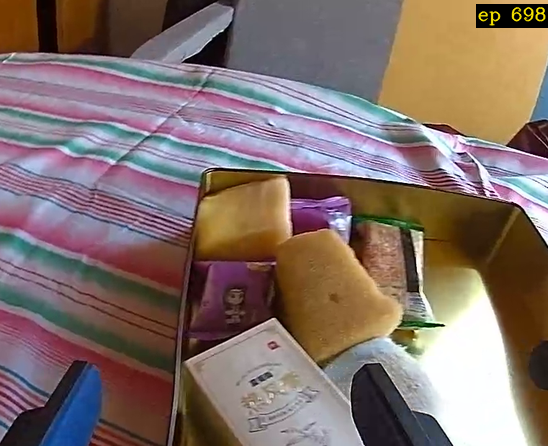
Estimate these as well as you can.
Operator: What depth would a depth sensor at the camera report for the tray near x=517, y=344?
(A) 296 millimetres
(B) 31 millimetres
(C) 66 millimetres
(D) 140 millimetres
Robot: A
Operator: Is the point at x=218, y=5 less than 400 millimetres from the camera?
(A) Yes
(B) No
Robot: B
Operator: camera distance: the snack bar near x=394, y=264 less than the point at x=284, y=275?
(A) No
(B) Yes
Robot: A
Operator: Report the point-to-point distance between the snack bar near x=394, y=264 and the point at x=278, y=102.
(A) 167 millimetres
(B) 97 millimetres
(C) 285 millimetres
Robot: C
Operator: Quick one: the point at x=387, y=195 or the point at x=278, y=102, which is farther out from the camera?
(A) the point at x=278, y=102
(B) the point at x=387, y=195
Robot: A
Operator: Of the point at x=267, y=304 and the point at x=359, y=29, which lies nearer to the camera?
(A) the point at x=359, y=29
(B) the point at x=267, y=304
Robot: B
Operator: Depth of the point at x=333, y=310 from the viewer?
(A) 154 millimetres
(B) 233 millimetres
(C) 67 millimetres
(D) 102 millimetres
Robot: B
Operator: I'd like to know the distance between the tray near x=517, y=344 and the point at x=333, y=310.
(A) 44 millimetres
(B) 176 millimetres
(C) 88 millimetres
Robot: B
